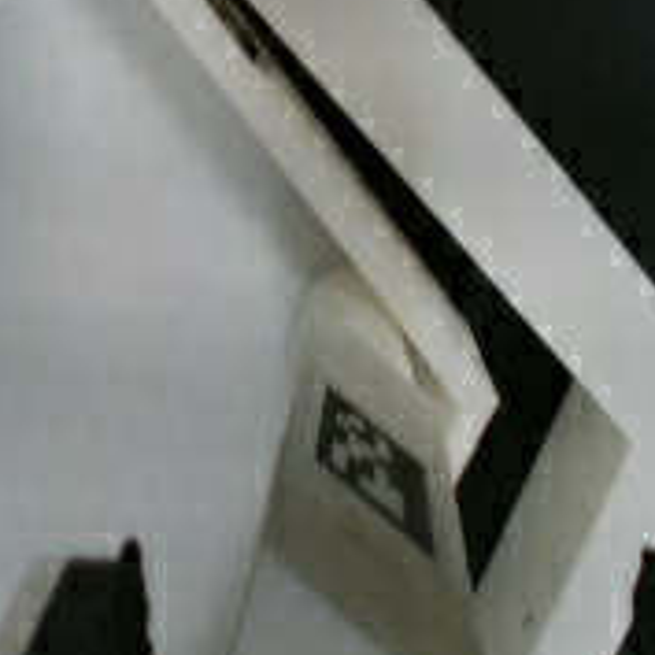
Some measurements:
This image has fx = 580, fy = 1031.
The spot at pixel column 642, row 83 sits 15.7 centimeters from the camera.
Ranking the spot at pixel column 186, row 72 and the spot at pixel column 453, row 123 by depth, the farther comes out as the spot at pixel column 186, row 72.
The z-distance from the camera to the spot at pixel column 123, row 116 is 15.1 centimeters.
